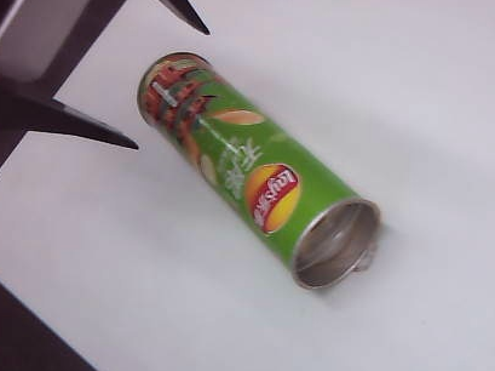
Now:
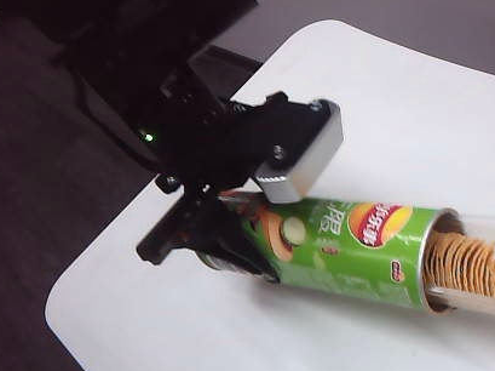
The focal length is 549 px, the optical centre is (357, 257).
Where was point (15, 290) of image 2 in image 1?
out of view
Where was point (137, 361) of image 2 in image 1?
[70, 282]
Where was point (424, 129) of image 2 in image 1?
out of view
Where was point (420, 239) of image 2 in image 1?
moved
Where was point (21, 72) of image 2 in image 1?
out of view
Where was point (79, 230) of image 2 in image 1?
hidden
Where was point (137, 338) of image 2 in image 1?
[67, 258]
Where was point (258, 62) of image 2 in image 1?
out of view
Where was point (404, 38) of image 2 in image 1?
out of view
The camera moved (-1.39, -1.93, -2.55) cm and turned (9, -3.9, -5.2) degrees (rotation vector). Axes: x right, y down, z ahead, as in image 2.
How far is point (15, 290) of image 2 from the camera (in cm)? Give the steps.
Match in image 1: out of view, so can't triangulate
Depth by eye ≈ 171.6 cm
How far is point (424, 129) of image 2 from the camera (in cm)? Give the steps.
Match in image 1: out of view, so can't triangulate
Depth by eye ≈ 51.9 cm
